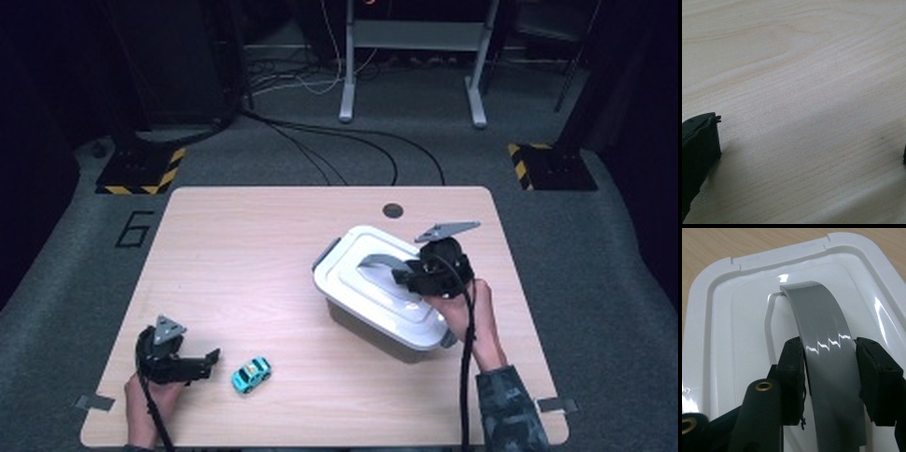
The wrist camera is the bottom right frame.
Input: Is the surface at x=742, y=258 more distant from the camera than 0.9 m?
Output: no
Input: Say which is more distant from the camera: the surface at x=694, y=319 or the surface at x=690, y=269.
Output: surface at x=690, y=269
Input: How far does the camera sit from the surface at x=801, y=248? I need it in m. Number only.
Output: 0.374
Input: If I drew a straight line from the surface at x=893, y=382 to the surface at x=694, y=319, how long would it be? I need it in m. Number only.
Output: 0.322
